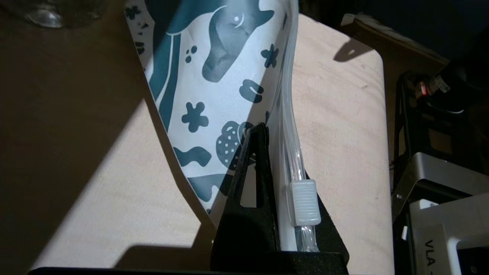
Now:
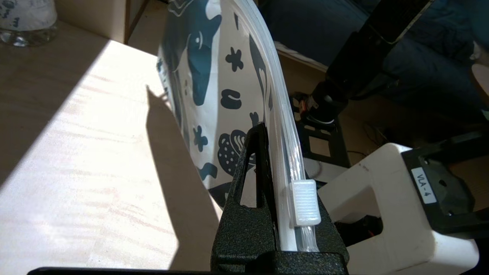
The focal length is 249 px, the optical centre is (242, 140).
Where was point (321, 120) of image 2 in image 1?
[445, 109]
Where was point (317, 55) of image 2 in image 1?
[418, 34]
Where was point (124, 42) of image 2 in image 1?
out of view
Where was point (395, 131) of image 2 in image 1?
out of view
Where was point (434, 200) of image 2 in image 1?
out of view
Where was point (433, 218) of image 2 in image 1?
out of view
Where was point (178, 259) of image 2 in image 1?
out of view
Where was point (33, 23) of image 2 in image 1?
out of view
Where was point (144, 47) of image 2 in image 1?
out of view
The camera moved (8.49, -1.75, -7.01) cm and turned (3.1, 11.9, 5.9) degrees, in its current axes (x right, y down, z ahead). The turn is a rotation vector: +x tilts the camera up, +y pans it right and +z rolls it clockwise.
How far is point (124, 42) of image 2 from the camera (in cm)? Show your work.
Match in image 1: out of view, so can't triangulate
Estimated depth ≈ 33.7 cm
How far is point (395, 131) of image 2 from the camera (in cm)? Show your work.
Match in image 1: out of view, so can't triangulate
Estimated depth ≈ 180.8 cm
